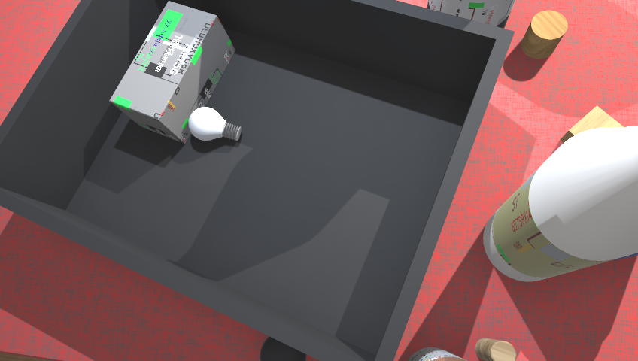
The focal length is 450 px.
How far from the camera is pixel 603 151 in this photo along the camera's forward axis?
23.6cm

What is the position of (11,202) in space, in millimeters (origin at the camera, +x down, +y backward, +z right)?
(19, -393, -266)

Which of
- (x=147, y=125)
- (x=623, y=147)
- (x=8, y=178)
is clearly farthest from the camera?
(x=147, y=125)

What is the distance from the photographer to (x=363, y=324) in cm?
43.5

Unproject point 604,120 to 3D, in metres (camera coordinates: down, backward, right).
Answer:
(-0.058, -0.440, 0.277)

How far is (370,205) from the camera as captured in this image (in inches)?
18.44

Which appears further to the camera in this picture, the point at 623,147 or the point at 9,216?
the point at 9,216

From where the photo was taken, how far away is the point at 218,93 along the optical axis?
1.752 ft

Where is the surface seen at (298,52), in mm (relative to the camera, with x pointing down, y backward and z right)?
(-151, -536, -24)

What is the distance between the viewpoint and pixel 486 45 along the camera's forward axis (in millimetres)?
388

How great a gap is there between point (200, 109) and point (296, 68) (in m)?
0.121

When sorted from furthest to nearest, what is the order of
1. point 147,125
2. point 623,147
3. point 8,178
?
point 147,125 > point 8,178 > point 623,147

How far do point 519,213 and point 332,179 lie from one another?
0.675ft

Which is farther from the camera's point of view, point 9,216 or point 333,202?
point 9,216

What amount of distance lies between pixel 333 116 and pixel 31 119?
0.300 meters

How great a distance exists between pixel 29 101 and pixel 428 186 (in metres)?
0.394

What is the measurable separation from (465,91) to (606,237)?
0.828 ft

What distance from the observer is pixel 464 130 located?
1.169 feet

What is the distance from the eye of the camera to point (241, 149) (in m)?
0.508

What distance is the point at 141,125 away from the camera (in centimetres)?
52.9

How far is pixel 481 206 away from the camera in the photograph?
45.5cm

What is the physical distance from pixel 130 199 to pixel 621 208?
1.505 ft
